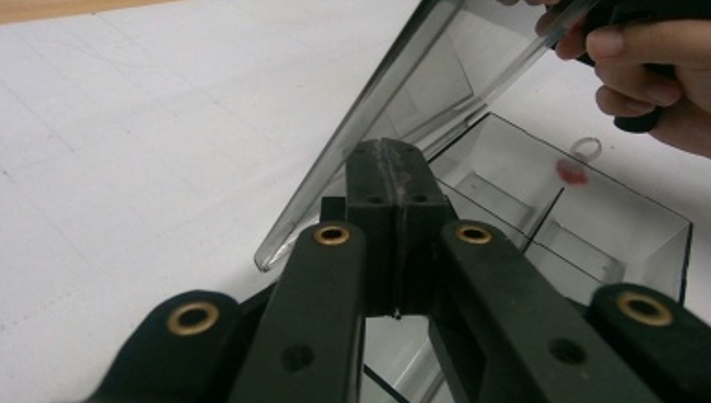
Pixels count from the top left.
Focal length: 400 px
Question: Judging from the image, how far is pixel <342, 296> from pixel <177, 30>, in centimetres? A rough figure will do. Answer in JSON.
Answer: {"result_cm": 35}

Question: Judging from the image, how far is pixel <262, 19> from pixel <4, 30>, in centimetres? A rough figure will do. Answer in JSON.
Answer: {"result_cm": 20}

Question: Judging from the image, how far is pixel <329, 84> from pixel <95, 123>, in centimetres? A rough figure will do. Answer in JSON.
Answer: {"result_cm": 16}

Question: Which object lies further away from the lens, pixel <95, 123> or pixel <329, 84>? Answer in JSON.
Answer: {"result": "pixel <329, 84>"}

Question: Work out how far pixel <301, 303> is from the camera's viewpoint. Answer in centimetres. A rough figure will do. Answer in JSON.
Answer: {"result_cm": 6}

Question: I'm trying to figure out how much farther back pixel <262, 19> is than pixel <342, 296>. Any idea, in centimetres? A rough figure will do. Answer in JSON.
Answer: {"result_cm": 32}

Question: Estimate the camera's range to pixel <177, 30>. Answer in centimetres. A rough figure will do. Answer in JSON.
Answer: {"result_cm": 33}

